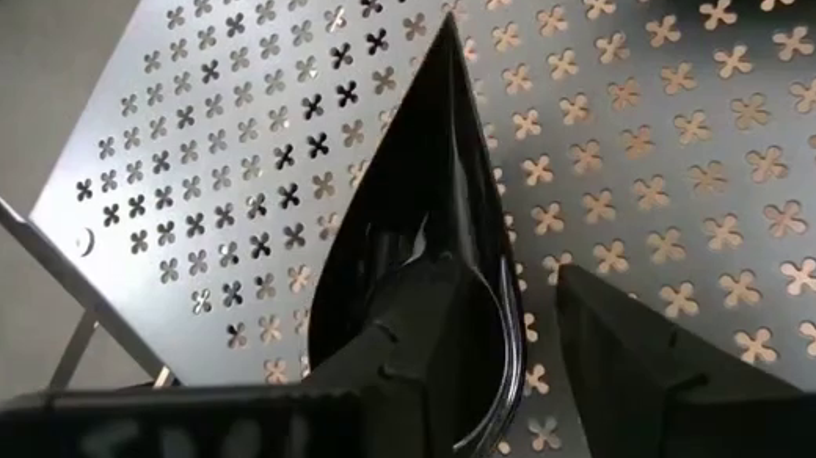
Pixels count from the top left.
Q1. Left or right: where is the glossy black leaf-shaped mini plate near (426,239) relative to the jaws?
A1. With respect to the fingers, the glossy black leaf-shaped mini plate near (426,239) is located on the left.

